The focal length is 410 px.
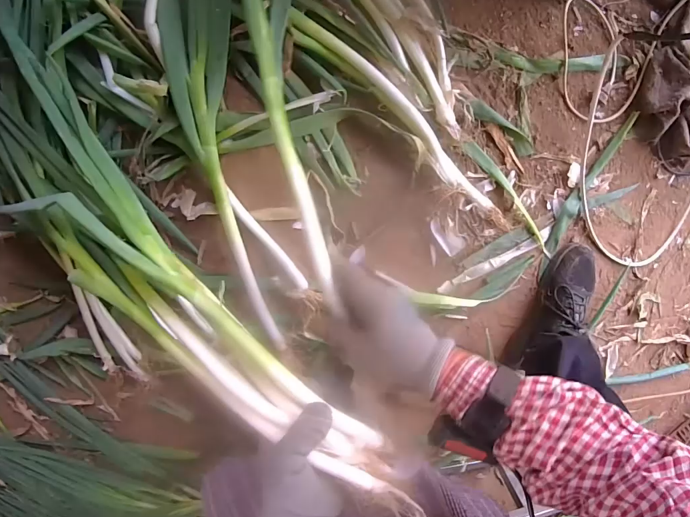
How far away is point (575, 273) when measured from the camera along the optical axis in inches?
22.45

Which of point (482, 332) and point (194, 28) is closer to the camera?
point (194, 28)

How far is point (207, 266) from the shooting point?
0.56m

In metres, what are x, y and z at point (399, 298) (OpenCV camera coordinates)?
(0.046, 0.034, 0.343)

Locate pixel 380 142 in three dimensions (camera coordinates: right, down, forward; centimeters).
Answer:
(4.3, -15.0, 51.5)

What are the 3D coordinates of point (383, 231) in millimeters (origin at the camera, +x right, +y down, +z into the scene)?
(53, -37, 566)

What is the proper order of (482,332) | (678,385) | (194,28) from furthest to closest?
1. (678,385)
2. (482,332)
3. (194,28)

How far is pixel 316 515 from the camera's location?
0.29 m

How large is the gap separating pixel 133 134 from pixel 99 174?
0.15 m

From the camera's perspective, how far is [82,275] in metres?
0.35

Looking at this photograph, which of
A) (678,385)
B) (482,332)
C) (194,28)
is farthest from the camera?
(678,385)

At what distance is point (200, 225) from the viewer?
53.6 cm

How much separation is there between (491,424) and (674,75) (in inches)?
24.15

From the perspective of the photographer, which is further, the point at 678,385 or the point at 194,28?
the point at 678,385

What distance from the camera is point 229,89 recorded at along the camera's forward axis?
1.542 ft

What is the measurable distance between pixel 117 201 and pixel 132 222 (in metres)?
0.03

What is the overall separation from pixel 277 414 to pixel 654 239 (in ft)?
2.34

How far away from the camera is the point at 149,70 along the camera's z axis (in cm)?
42.2

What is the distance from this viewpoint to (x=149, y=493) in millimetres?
755

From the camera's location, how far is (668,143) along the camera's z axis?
1.709 ft

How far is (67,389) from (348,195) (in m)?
0.64

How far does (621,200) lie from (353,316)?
0.54 meters
